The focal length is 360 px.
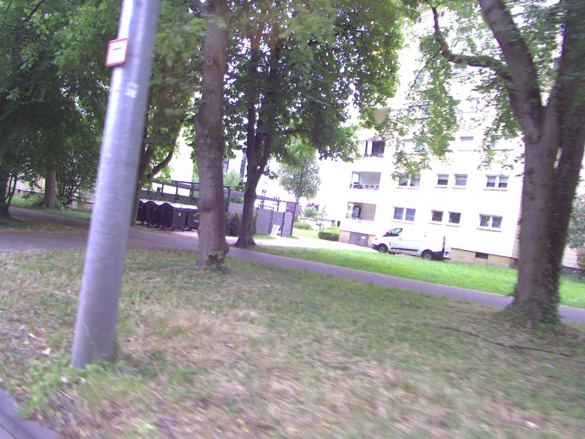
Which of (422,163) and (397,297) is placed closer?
(397,297)

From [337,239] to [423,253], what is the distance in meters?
10.9

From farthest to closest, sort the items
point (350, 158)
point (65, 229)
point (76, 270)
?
1. point (350, 158)
2. point (65, 229)
3. point (76, 270)

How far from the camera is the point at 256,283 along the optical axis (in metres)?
7.73

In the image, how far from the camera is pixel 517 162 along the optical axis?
26.8ft

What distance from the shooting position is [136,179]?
3106 mm

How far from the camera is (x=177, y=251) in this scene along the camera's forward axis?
1135 centimetres

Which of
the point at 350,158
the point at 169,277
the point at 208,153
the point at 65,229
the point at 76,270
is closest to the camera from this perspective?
the point at 76,270

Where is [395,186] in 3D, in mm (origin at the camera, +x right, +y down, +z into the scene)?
(8278, -2561, 29173)

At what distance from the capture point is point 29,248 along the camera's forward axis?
8.92 m

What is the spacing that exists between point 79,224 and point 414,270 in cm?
1476

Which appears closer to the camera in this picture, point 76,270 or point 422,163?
point 76,270

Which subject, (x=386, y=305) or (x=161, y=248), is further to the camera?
(x=161, y=248)

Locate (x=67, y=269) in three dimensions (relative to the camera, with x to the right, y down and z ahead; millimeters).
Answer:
(-3977, 850, 6317)

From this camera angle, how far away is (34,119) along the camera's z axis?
13449 mm

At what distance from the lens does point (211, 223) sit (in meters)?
7.81

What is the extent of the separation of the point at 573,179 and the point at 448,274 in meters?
8.62

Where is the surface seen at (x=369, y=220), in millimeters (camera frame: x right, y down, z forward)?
(6887, 103, 32191)

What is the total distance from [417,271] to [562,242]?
24.4 ft

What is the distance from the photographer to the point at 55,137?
14.1m

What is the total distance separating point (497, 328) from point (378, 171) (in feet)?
81.4

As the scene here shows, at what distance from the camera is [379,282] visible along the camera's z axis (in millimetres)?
10412

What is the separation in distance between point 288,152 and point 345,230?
14599 mm
